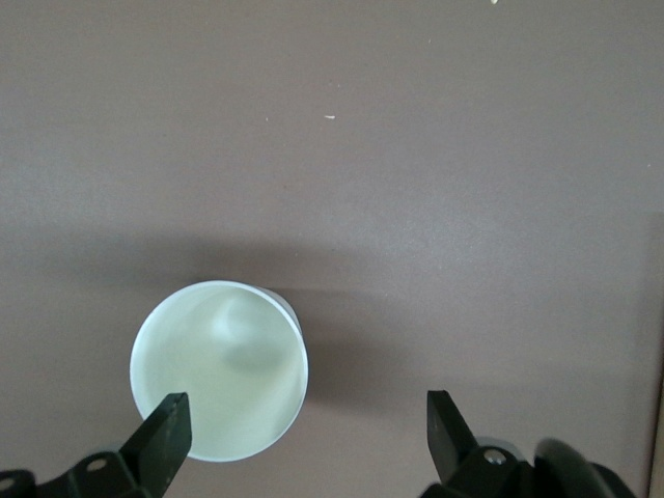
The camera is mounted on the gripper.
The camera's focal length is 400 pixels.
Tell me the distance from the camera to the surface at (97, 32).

Relative to the camera, the surface at (97, 32) sits at a depth of 24.8 cm.

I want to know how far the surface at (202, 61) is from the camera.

The surface at (202, 61) is at a depth of 24.7 cm.

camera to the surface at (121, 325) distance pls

In this image, the depth of the surface at (121, 325) is roughly 24.8 cm.

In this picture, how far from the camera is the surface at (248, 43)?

From the look of it, the surface at (248, 43) is 24.6 cm from the camera.

